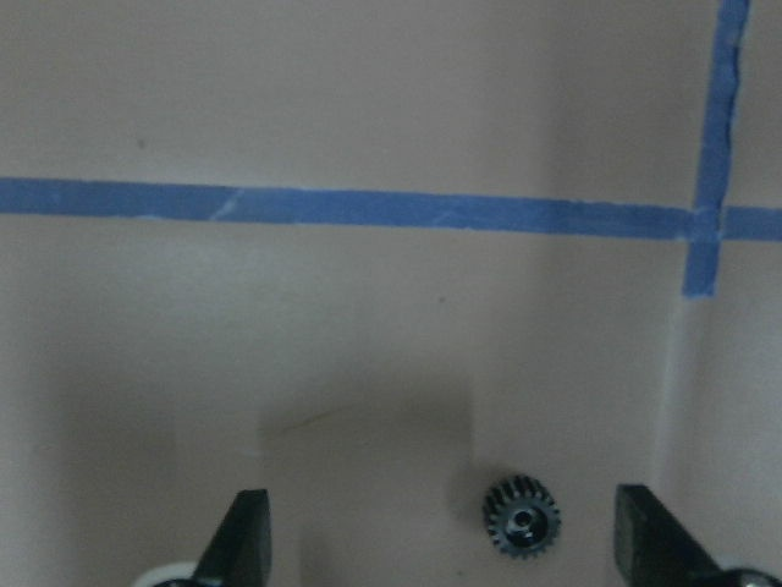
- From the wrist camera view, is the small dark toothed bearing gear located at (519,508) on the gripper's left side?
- no
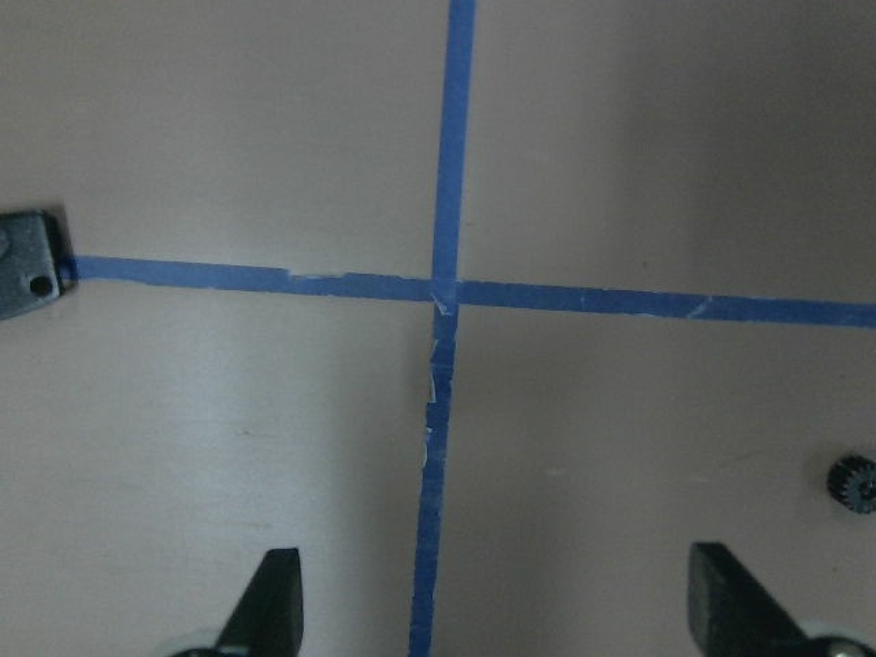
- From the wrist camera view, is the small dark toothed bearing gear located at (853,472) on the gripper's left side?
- no
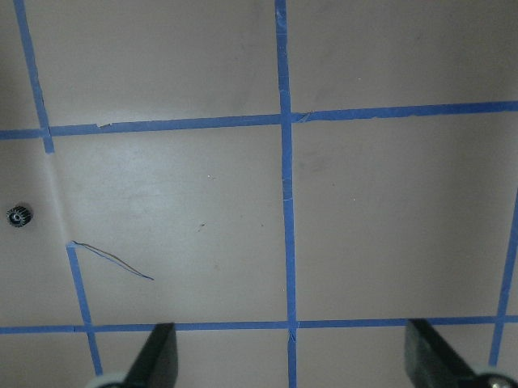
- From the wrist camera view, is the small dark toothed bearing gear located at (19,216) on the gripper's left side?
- yes
